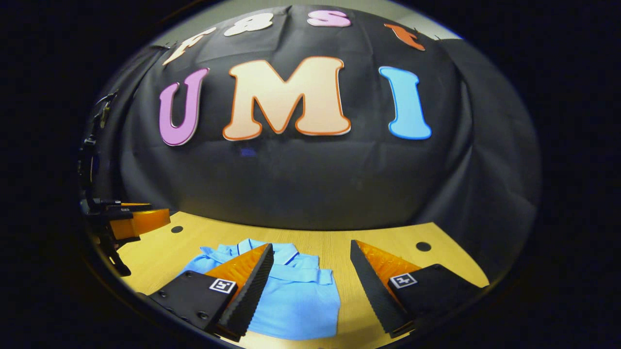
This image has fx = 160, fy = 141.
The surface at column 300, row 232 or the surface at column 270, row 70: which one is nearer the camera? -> the surface at column 270, row 70
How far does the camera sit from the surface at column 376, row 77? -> 36.4 centimetres
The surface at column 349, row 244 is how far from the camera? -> 40.2 centimetres
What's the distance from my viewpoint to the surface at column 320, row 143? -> 39.9 centimetres
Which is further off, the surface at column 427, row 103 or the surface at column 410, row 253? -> the surface at column 427, row 103
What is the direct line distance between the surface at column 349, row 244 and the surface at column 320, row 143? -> 33.2 centimetres
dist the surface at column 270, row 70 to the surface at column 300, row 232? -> 57.7 centimetres
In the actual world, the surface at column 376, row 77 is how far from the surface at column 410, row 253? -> 61.3 centimetres
